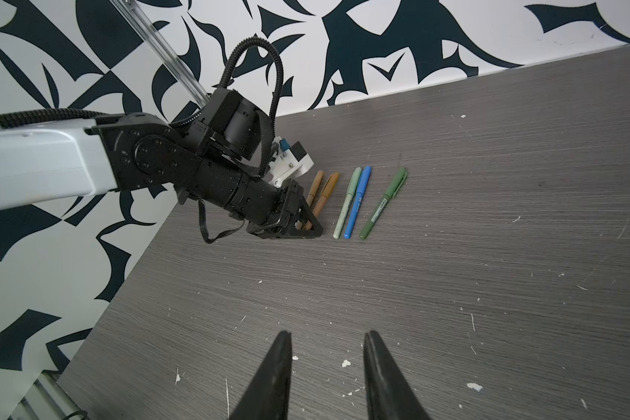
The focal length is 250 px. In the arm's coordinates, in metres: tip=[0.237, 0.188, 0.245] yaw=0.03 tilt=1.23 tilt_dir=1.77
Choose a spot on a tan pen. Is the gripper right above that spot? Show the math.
Tan pen: pixel (333, 178)
Where the gripper would land: (426, 399)
Gap right in the picture ≈ -0.090 m
Gap up in the picture ≈ 0.330 m
Picture right, in the arm's axes = (cos(yaw), sin(yaw)) = (cos(0.03), sin(0.03)) = (1.000, 0.030)
Picture up, in the arm's axes = (-sin(yaw), cos(yaw)) = (-0.030, 1.000)
Move = gap right × picture right + gap up × picture up = -0.090 × (1.000, 0.030) + 0.330 × (-0.030, 1.000) = (-0.100, 0.327) m
Target = tip + move = (0.237, 0.188) + (-0.100, 0.327) = (0.137, 0.515) m
Distance to move = √((-0.100)² + 0.327²) = 0.342 m
Lined up (within 0.02 m)? 0.342 ≥ 0.02, so no
